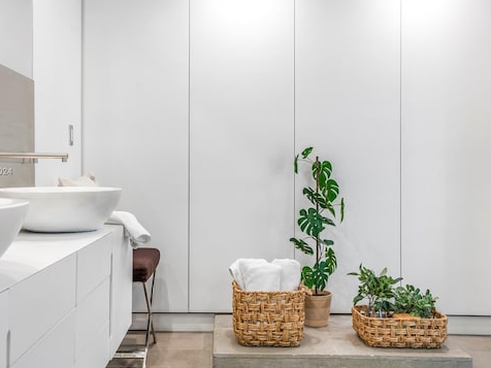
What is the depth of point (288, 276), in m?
2.240
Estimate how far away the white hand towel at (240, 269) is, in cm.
226.8
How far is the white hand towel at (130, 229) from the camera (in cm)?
195.2
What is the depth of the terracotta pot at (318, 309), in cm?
246.5
